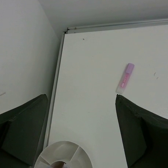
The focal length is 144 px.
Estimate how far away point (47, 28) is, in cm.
66.0
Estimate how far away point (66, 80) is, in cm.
54.3
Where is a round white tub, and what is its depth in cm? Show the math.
Location: (64, 155)
Endpoints: (40, 154), (87, 154)
Span in pixels = 87 - 40 = 47 px
True span ≈ 11.7 cm
Depth = focal length * true span / span in pixels = 144 * 11.7 / 47 = 35.8 cm
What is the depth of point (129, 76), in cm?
50.0
